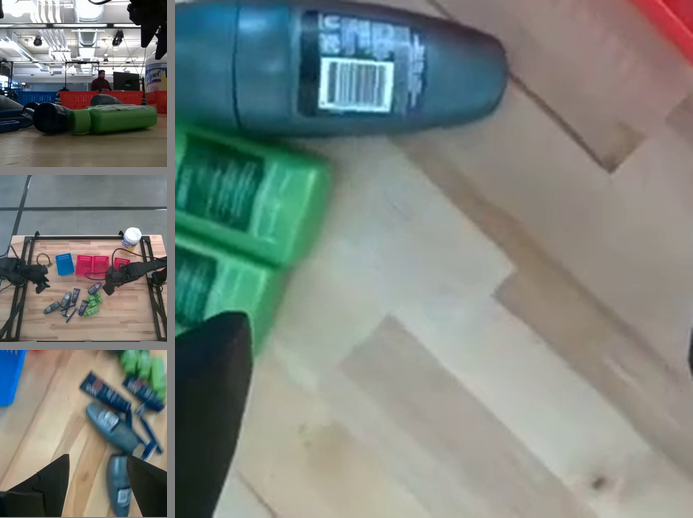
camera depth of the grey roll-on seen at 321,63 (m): 0.21
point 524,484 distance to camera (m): 0.25
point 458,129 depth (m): 0.24
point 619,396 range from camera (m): 0.24
